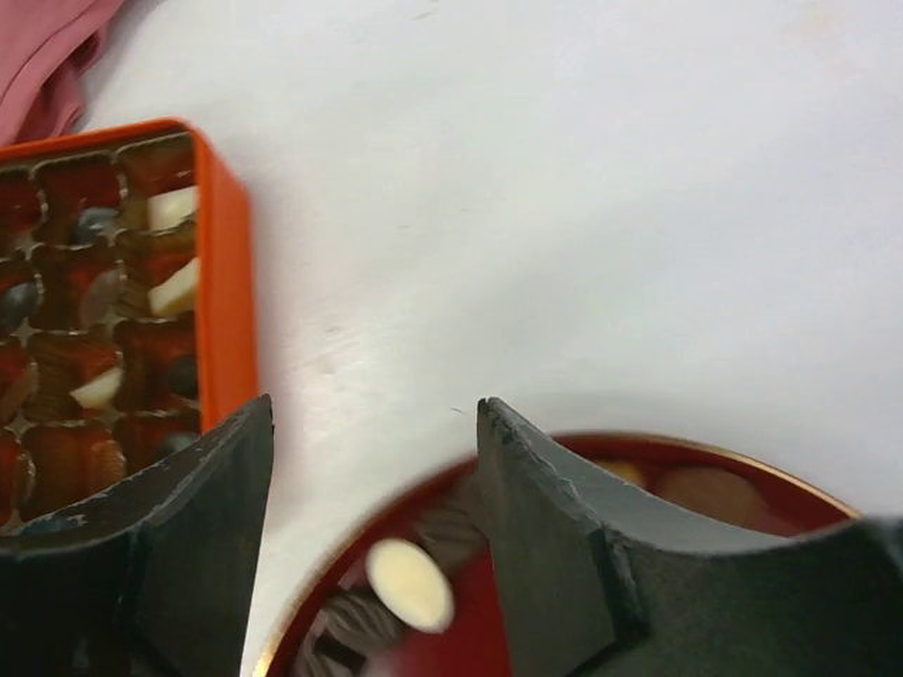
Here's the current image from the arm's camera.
the orange compartmented box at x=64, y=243 left-right offset from the fingertips (inches; positive means right):
-6.0
fingers to the orange compartmented box forward along the approach axis (inches):
5.5
